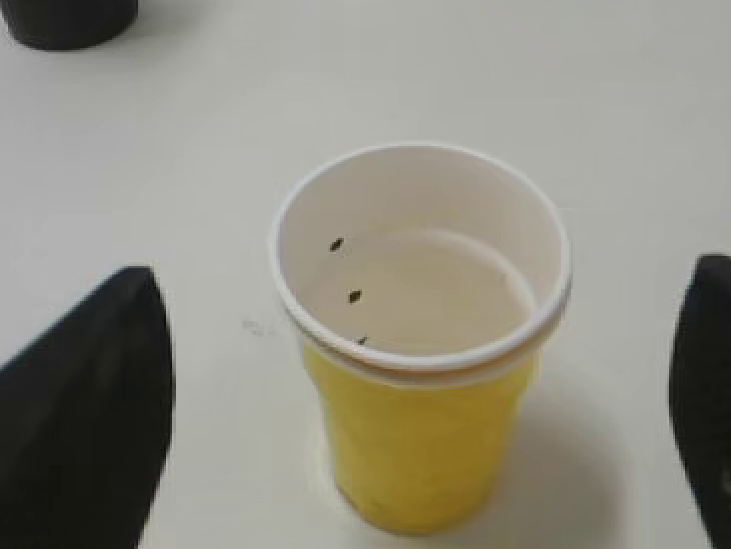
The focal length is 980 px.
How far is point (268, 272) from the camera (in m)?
0.322
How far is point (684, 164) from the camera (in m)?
0.364
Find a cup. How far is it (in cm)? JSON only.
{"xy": [420, 256], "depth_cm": 26.0}
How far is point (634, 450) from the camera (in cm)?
27.3
